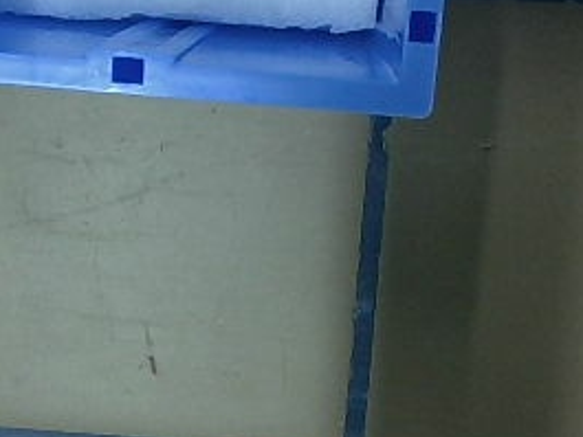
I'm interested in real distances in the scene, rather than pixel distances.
From pixel (x=361, y=405) to pixel (x=122, y=216) it is 0.151 metres.
Looking through the camera, pixel (x=51, y=150) is about 0.482 metres away.
Measured from the camera, pixel (x=364, y=16) is 0.431 metres away.
The estimated depth of pixel (x=36, y=42) from the camera is 0.369 metres.
Pixel (x=507, y=12) and pixel (x=364, y=16) sit about 0.075 metres from each other.
